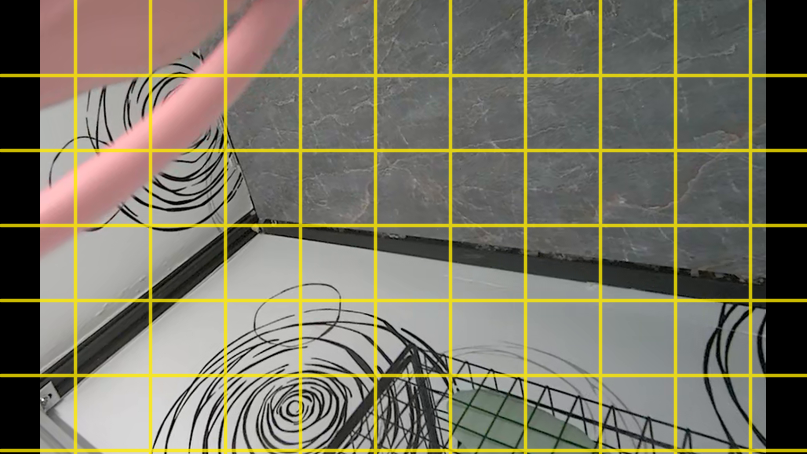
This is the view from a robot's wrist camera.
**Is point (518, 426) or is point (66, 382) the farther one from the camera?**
Point (66, 382)

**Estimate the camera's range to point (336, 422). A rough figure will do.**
0.53 m

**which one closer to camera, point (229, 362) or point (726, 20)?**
Point (726, 20)

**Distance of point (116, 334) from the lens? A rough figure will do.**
0.67 m

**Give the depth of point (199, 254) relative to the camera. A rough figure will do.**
0.79 m

